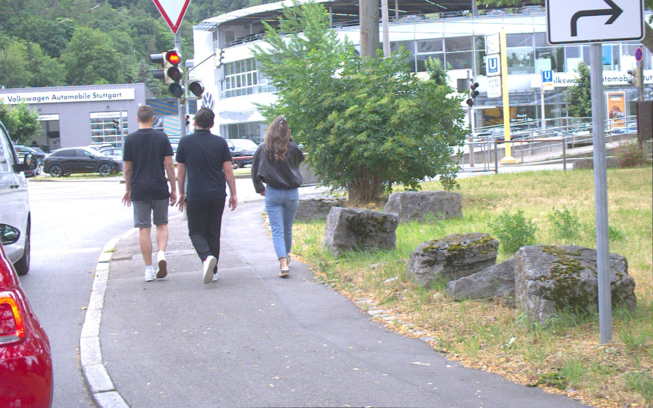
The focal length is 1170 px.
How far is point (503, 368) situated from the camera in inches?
290

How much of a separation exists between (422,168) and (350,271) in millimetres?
8757

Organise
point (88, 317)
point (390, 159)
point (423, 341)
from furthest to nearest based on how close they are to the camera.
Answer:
1. point (390, 159)
2. point (88, 317)
3. point (423, 341)

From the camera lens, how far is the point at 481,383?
710cm

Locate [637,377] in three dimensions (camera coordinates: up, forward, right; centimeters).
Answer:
(-102, 671, 180)

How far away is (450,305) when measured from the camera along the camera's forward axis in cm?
962

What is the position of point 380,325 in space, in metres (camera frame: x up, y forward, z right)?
(-0.99, 9.24, 0.44)

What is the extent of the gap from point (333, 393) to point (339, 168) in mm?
12962

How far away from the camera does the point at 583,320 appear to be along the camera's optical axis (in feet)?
25.2

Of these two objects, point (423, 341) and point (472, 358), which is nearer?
point (472, 358)

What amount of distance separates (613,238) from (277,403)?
7.57 meters

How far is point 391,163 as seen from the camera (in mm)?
19168

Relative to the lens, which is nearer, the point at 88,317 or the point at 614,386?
the point at 614,386

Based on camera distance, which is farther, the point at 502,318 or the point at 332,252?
the point at 332,252

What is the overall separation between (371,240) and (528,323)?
3903mm

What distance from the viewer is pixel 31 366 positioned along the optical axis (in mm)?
5043

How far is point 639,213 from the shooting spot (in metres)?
15.7

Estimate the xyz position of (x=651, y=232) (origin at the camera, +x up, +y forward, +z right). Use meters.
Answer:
(-0.37, 13.60, 3.82)

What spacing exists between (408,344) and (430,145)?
36.5ft

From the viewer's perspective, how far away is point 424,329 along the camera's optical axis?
353 inches

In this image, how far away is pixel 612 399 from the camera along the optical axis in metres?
6.46

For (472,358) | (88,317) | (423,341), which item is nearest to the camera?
(472,358)

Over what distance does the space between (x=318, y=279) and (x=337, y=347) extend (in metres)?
3.13
